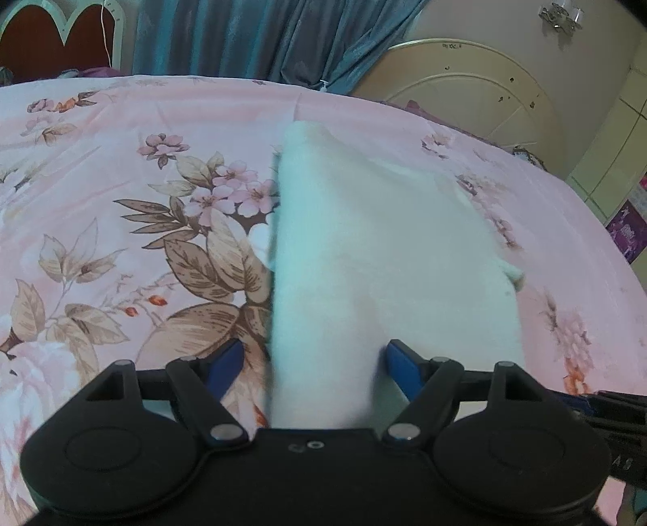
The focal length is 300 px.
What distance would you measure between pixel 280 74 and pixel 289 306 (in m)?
1.480

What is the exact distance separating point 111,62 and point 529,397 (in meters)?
1.882

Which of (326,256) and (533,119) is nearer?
(326,256)

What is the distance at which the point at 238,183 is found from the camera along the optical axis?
0.851ft

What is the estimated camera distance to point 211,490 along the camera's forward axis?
4.2cm

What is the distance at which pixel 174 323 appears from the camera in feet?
0.539

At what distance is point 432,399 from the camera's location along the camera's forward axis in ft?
0.238

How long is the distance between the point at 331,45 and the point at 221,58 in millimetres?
548

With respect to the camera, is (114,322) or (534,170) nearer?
(114,322)

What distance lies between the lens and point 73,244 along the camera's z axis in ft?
0.563

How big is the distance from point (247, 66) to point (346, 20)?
54.1 centimetres

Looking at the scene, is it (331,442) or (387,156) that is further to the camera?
(387,156)

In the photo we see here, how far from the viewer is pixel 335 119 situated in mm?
411

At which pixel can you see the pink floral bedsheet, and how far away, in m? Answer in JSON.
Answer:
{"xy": [121, 194], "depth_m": 0.214}

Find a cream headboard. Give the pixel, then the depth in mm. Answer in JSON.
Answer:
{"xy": [477, 93], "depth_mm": 1365}

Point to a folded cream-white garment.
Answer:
(384, 259)

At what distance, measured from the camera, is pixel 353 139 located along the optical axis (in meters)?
0.385

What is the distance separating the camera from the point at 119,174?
8.96 inches

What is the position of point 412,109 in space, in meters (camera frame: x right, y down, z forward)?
(0.538, -0.914, 1.431)

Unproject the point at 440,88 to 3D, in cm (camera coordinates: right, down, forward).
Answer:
(71.0, -104.7, 135.8)
